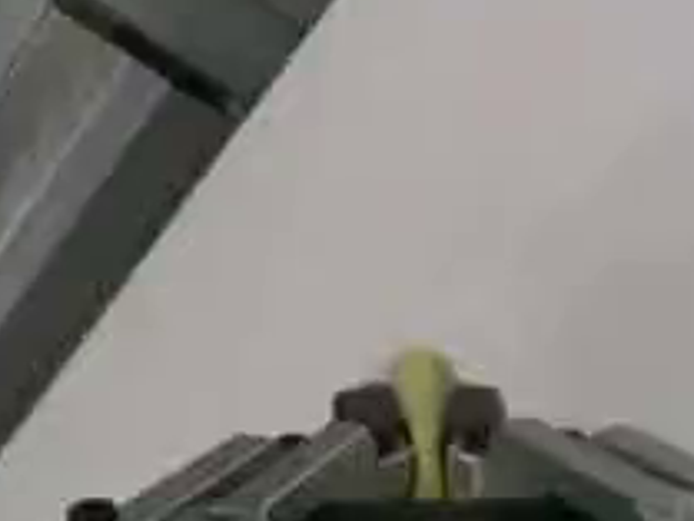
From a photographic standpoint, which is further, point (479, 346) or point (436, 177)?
point (436, 177)

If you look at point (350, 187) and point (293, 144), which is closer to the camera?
point (350, 187)

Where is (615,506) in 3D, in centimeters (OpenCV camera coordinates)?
(3.6, 3.3, 15.0)

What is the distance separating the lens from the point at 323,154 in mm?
363

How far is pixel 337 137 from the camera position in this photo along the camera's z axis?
36.1 centimetres

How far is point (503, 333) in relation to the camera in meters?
0.246

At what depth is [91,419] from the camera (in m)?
0.418

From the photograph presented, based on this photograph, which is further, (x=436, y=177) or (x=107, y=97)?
(x=107, y=97)

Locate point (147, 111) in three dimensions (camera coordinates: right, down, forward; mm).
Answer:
(-150, -114, 832)

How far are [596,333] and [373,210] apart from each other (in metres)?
0.109

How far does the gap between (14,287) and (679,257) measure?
0.752 meters

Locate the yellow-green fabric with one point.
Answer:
(420, 413)

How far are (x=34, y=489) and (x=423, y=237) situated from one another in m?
0.219

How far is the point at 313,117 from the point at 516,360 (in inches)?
6.62

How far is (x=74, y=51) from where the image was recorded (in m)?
1.012

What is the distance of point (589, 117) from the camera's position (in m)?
0.256

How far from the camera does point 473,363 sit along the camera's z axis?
0.251 m

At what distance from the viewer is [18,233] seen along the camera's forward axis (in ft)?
2.852
